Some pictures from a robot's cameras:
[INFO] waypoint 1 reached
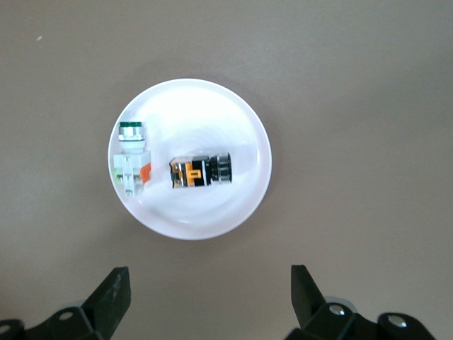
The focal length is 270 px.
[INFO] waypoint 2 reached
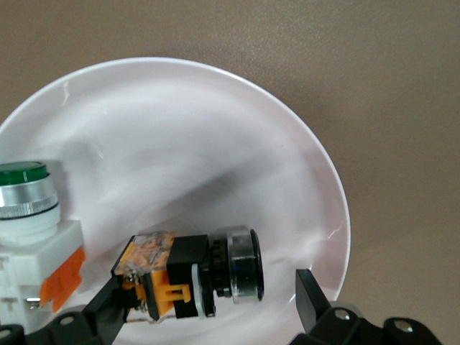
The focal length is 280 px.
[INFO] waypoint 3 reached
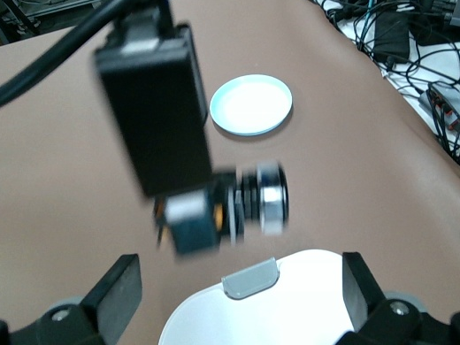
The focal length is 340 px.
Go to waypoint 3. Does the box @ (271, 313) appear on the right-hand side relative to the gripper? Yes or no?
yes
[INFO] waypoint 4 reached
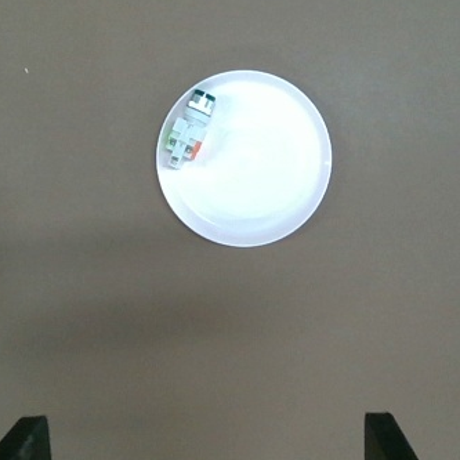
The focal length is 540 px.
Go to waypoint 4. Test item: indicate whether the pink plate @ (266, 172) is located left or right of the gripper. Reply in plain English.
Pretty sure it's right.
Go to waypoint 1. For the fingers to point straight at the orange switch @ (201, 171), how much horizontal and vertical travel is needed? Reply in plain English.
The move is 1.6 cm to the left and 4.4 cm up.
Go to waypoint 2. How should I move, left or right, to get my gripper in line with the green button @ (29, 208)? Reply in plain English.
My answer: left.
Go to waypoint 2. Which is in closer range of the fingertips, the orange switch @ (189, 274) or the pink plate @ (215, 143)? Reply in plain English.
closer: the orange switch
